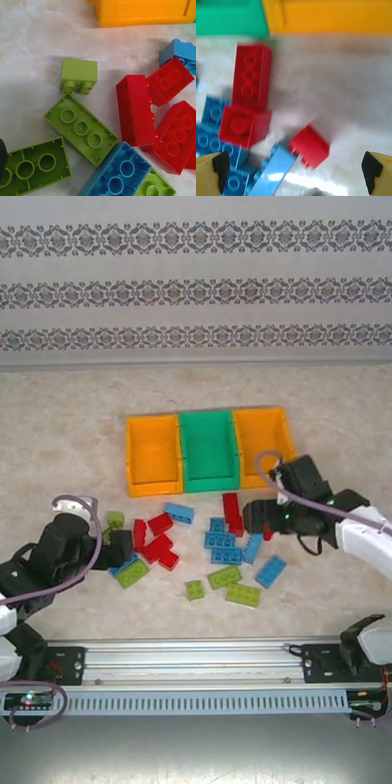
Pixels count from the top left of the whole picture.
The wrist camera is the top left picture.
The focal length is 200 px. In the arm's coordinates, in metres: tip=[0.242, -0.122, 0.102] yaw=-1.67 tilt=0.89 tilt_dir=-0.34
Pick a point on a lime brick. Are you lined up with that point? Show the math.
Lime brick: at (80, 129)
Going straight down, the gripper lands at: (72, 155)
Error right in the picture ≈ 0.004 m
Error up in the picture ≈ 0.021 m
Picture right, in the arm's axes = (cos(yaw), sin(yaw)) = (cos(-1.67), sin(-1.67)) = (-0.099, -0.995)
Picture up, in the arm's axes = (-sin(yaw), cos(yaw)) = (0.995, -0.099)
Move = error right × picture right + error up × picture up = 0.004 × (-0.099, -0.995) + 0.021 × (0.995, -0.099) = (0.020, -0.006) m
Target = tip + move = (0.242, -0.122) + (0.020, -0.006) = (0.262, -0.128) m
Distance to move = √(0.020² + (-0.006)²) = 0.021 m
Lined up (within 0.02 m)? 0.021 ≥ 0.02, so no
